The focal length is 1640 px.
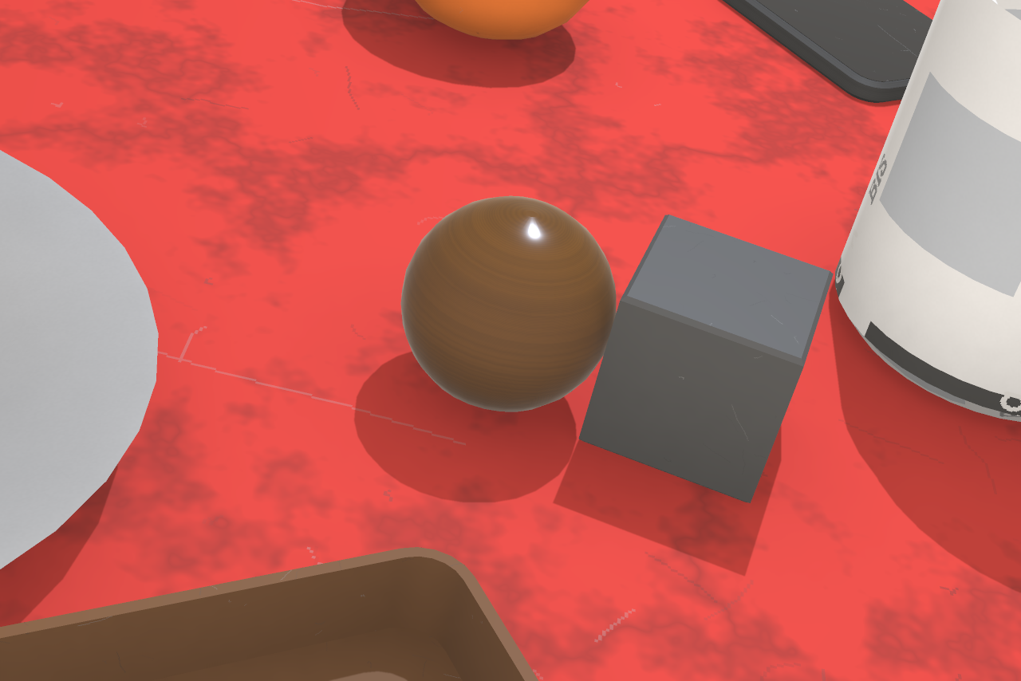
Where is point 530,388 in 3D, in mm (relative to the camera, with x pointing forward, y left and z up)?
(368, -4, -11)

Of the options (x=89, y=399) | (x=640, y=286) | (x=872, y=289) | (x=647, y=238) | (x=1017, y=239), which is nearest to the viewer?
(x=89, y=399)

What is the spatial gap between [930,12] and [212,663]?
45.6cm

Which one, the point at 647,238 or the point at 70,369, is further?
the point at 647,238

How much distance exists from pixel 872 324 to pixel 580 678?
0.506 feet

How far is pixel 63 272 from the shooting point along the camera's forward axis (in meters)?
0.377

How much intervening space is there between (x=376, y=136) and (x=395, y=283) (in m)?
0.075

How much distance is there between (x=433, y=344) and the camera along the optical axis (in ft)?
1.205

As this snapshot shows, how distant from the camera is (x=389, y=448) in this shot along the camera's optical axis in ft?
1.220

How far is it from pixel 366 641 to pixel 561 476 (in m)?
0.075

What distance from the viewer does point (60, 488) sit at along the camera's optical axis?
0.317 metres

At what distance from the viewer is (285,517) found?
13.67 inches

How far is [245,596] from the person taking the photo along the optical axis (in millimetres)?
298

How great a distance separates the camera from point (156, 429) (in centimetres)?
36.1

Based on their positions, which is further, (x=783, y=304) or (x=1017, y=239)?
(x=1017, y=239)

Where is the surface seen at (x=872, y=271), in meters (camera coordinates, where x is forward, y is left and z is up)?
(0.435, -0.096, 0.018)

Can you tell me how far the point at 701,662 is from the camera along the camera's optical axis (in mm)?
338
